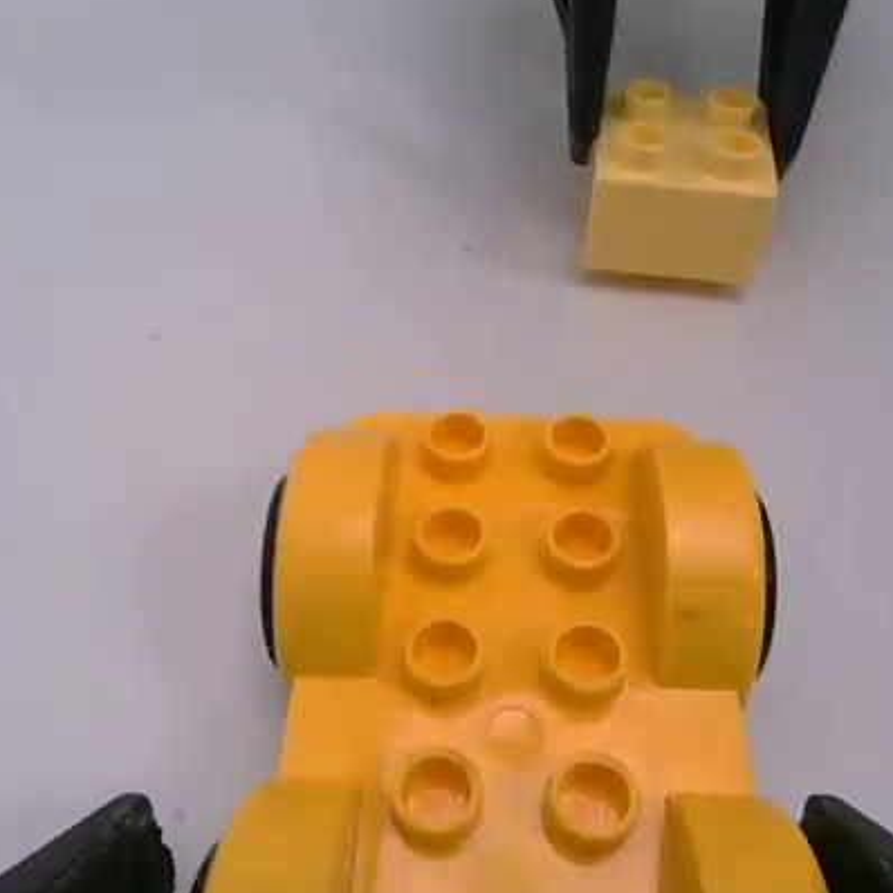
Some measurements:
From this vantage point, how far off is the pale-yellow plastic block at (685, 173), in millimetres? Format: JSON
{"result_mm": 155}

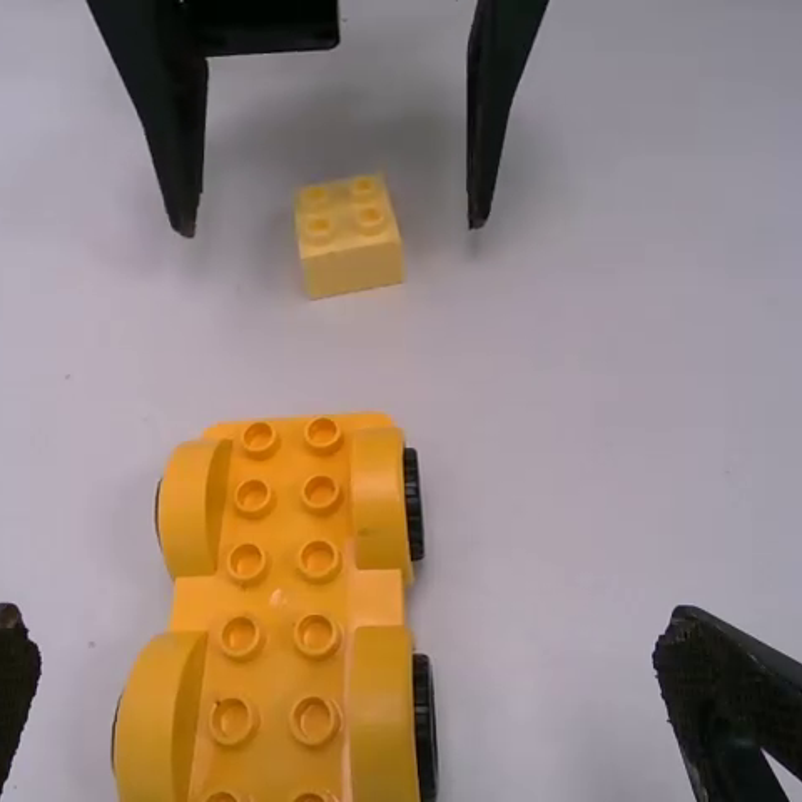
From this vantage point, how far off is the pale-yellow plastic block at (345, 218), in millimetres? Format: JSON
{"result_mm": 207}

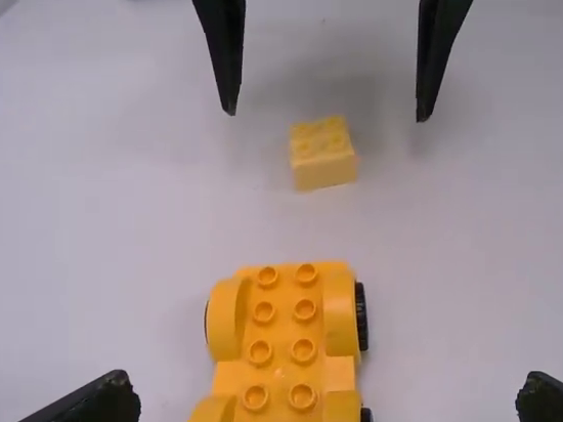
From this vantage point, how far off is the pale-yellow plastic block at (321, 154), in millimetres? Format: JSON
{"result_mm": 204}

